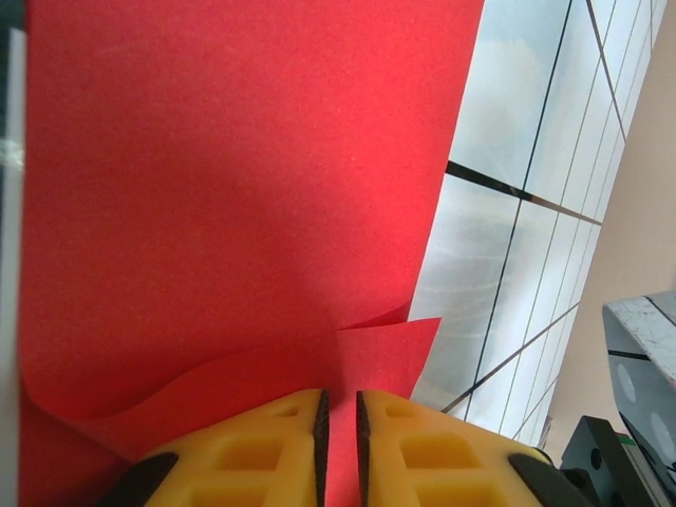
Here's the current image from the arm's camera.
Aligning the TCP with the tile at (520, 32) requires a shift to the right.
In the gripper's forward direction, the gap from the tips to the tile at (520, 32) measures 9.7 cm.
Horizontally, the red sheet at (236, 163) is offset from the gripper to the left.
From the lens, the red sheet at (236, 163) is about 6.5 cm away.
